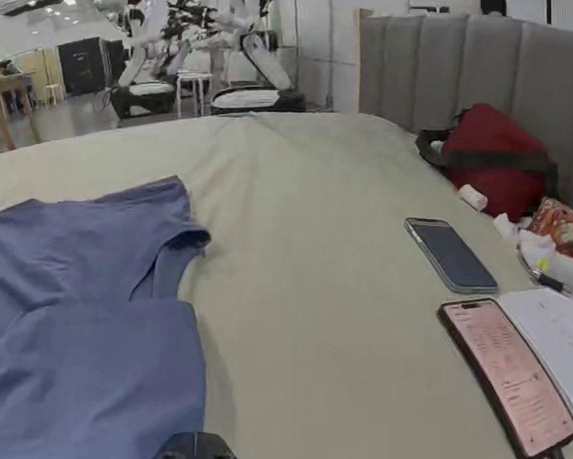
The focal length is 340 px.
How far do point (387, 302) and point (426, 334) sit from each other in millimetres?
48

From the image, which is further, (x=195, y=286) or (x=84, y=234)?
(x=84, y=234)

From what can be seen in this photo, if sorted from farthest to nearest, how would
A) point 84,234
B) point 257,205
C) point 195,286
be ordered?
point 257,205
point 84,234
point 195,286

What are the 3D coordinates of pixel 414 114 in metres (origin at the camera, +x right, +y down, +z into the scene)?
(0.358, -0.317, 0.883)

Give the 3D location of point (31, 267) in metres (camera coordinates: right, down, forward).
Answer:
(-0.266, 0.031, 0.286)

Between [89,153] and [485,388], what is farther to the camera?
[89,153]

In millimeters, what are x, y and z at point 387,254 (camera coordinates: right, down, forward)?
(118, 25, 388)

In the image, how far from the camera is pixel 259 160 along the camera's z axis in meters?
0.633

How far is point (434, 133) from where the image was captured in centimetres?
74.0

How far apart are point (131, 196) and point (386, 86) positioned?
85.9 cm

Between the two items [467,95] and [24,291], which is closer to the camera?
[24,291]

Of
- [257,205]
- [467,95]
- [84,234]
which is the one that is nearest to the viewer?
[84,234]

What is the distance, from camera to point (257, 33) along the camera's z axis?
2247mm

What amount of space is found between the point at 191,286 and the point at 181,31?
397.1 cm

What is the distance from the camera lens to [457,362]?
259 millimetres

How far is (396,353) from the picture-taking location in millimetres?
261

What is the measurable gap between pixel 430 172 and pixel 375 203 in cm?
23.6

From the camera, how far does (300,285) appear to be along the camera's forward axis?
32.3 centimetres

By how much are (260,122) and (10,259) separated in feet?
2.568

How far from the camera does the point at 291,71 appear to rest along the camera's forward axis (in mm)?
4020

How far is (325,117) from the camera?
3.468 ft

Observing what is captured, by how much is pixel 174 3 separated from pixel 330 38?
1.670m

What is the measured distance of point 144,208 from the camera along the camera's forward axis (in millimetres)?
419
